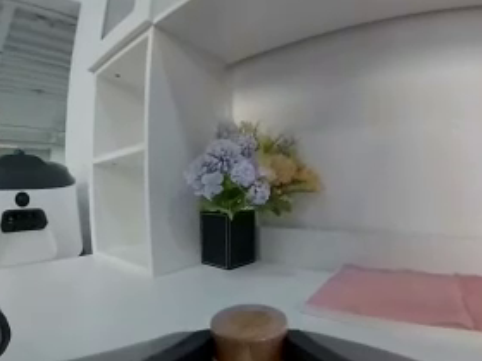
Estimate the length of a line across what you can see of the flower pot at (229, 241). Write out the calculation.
True size ≈ 11.5 cm
Edge pixels: (202, 239), (255, 239)
Size in the image = 255 - 202 = 53 px
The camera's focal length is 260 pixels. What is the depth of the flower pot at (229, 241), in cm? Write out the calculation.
Distance from the camera = focal length · true size / size in the image = 260 · 11.5 / 53 = 56.4 cm
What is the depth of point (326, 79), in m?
0.512
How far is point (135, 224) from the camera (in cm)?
71.1
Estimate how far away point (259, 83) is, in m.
0.602
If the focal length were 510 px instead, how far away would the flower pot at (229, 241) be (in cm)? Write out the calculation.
Distance from the camera = focal length · true size / size in the image = 510 · 11.5 / 53 = 110.7 cm
